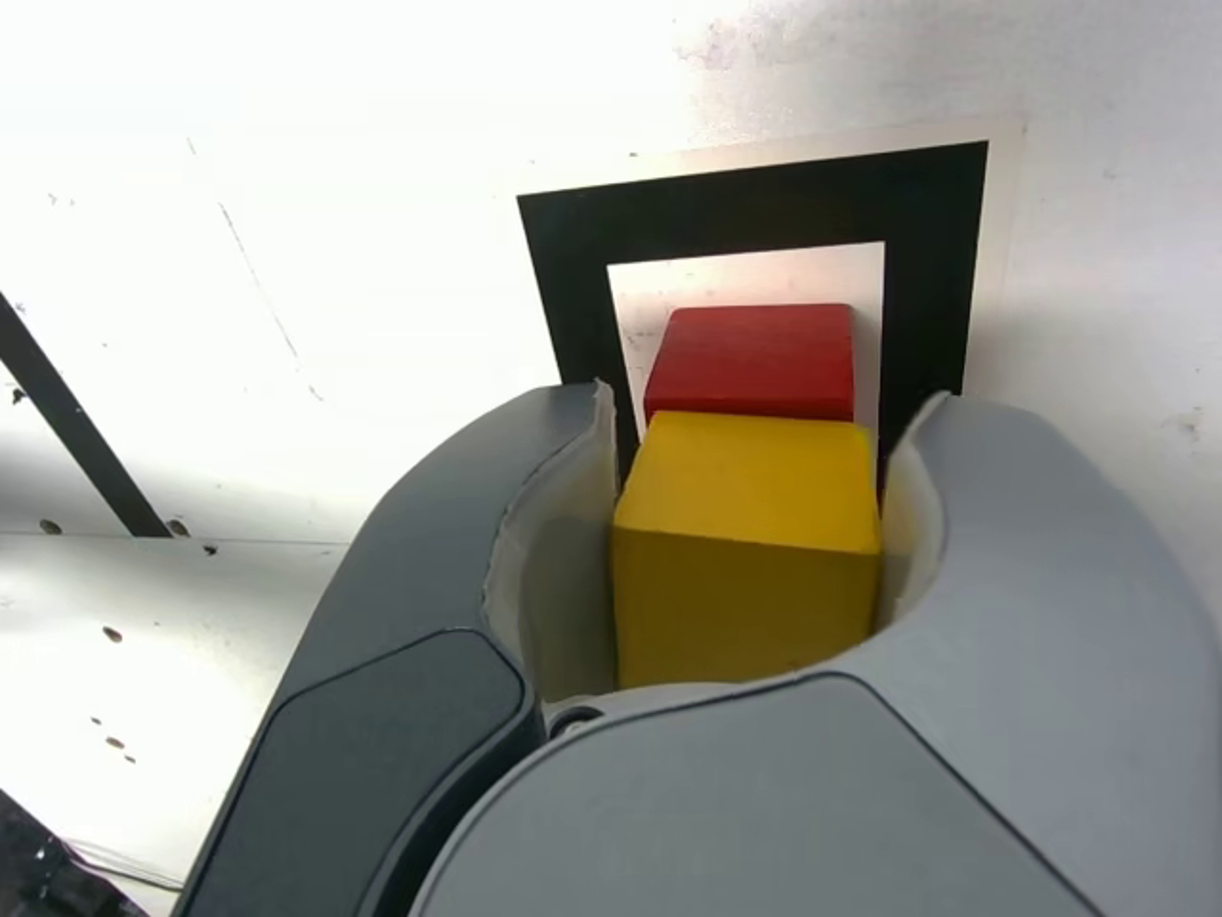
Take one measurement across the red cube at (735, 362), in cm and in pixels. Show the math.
Actual size ≈ 4.0 cm
Endpoints: (653, 362), (854, 362)
Size in the image = 854 - 653 = 201 px
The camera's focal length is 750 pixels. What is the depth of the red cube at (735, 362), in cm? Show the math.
Depth = focal length * actual size / size in the image = 750 * 4.0 / 201 = 14.9 cm
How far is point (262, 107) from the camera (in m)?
0.170
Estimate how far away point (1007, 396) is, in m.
0.172
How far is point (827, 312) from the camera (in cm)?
16.5
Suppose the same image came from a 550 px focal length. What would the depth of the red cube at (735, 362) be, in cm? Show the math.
Depth = focal length * actual size / size in the image = 550 * 4.0 / 201 = 10.9 cm
